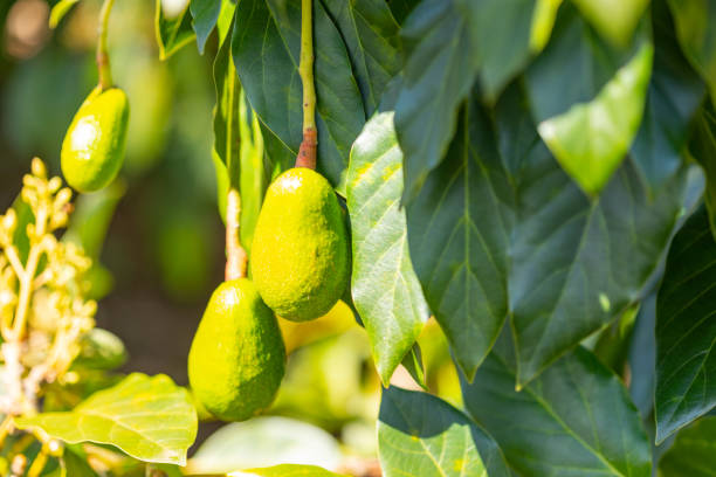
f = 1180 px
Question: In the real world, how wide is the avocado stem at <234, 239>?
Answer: 0.8 cm.

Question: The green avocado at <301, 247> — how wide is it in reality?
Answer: 5.2 cm.

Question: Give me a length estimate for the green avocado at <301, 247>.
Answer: 8.1 cm.

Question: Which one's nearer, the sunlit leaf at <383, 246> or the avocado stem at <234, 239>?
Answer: The sunlit leaf.

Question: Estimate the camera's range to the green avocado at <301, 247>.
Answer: 62.1 cm.

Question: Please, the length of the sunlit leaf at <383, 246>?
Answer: 13.5 cm.

